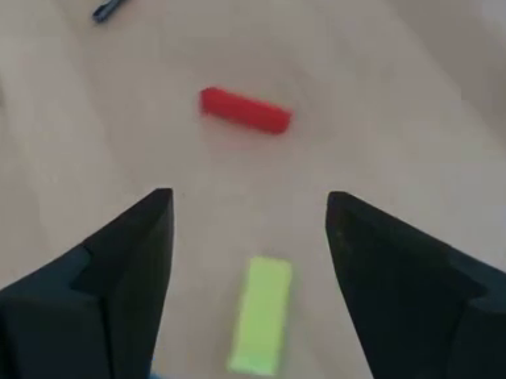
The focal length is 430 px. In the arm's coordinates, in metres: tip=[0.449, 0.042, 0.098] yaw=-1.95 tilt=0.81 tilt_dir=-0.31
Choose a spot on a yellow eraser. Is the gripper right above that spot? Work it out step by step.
Yellow eraser: at (260, 313)
Going straight down, the gripper lands at: (246, 278)
Error right in the image ~ 0.006 m
Error up in the image ~ -0.015 m
Image right, in the arm's axes = (cos(yaw), sin(yaw)) = (cos(-1.95), sin(-1.95)) = (-0.370, -0.929)
Image up, in the arm's axes = (-sin(yaw), cos(yaw)) = (0.929, -0.370)
Move = error right * image right + error up * image up = 0.006 * (-0.370, -0.929) + (-0.015) * (0.929, -0.370) = (-0.016, 0.000) m
New position = tip + move = (0.449, 0.042) + (-0.016, 0.000) = (0.433, 0.042) m
Distance to move = sqrt((-0.016)**2 + 0.000**2) = 0.016 m
Lined up (within 0.02 m)? 0.016 < 0.02, so yes
